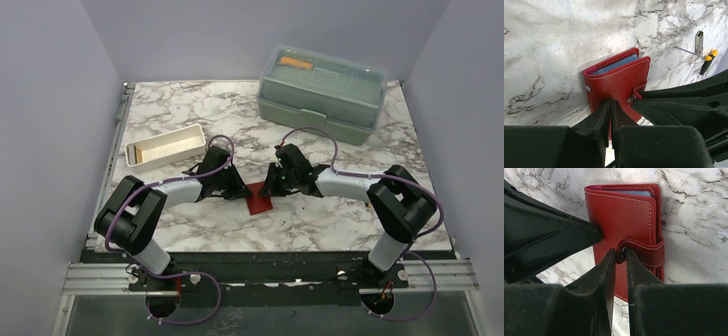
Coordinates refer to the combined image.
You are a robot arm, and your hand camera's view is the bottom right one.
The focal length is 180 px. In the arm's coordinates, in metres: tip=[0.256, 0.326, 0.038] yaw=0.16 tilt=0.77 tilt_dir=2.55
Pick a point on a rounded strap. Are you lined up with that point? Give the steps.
Rounded strap: pixel (646, 251)
Spot straight below the gripper: (624, 252)
Gap right in the image ≈ 0.022 m
Gap up in the image ≈ 0.008 m
Image right, in the arm's axes = (cos(yaw), sin(yaw)) = (cos(0.16), sin(0.16)) = (0.987, 0.159)
Image up, in the arm's axes = (-sin(yaw), cos(yaw)) = (-0.159, 0.987)
Move = gap right * image right + gap up * image up = 0.022 * (0.987, 0.159) + 0.008 * (-0.159, 0.987) = (0.020, 0.011) m
New position = tip + move = (0.256, 0.326) + (0.020, 0.011) = (0.276, 0.337) m
Distance to move = sqrt(0.020^2 + 0.011^2) = 0.023 m
Lined up (within 0.02 m)? 0.023 >= 0.02, so no
